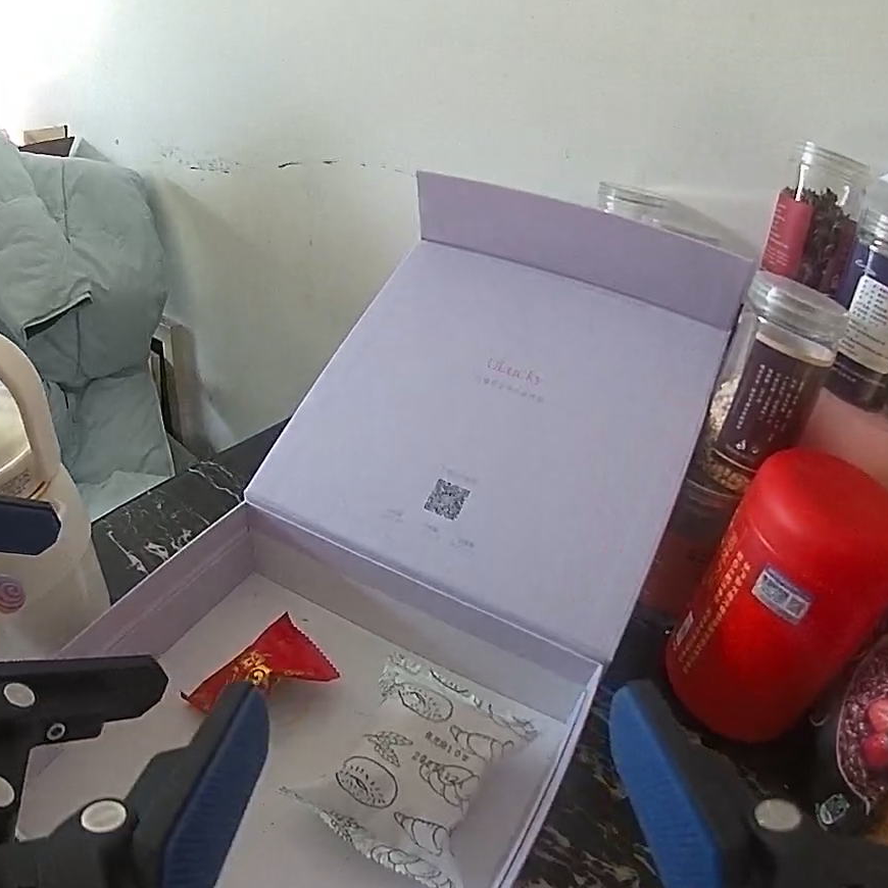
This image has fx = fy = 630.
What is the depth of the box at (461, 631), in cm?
35.1
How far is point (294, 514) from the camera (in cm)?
34.5
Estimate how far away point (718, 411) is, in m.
0.329
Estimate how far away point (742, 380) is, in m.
0.304
